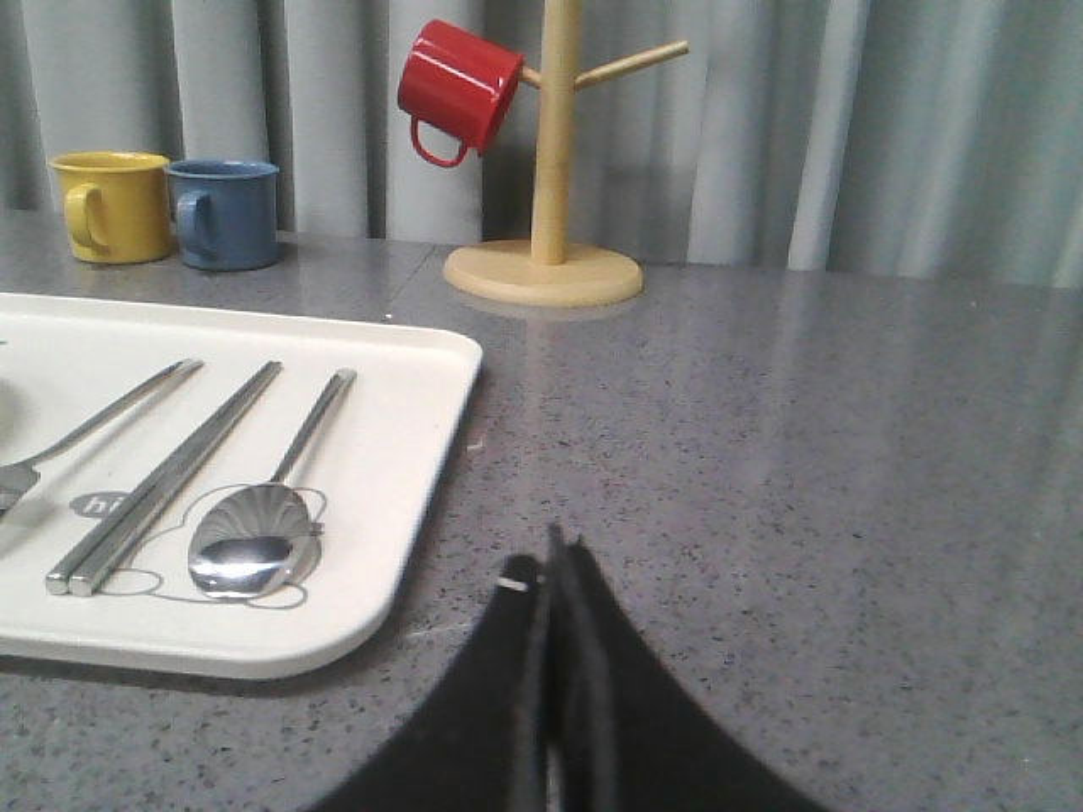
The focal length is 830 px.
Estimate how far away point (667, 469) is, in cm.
35.7
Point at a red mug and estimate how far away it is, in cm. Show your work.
Location: (461, 80)
Opposite edges: (402, 76), (502, 119)
Apparent size = sqrt((502 - 402)^2 + (119 - 76)^2) = 109 px
Actual size: about 7.1 cm
Depth = focal length * actual size / apparent size = 830 * 7.1 / 109 = 54.1 cm
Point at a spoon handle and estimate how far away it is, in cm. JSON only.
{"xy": [344, 376], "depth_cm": 42.1}
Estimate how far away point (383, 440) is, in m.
0.363
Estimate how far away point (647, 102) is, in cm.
66.8
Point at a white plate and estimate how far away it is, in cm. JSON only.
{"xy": [73, 354], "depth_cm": 42.9}
